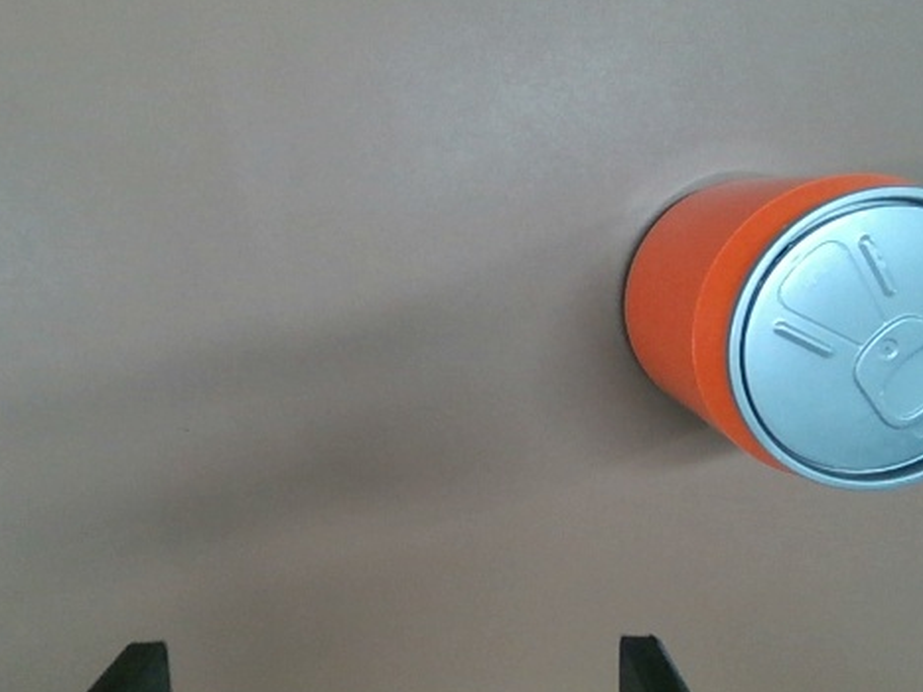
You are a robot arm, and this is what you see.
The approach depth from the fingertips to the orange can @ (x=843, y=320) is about 247 millimetres.
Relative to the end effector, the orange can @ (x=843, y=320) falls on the right.
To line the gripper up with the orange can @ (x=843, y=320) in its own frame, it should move 225 millimetres to the right and 59 millimetres up.
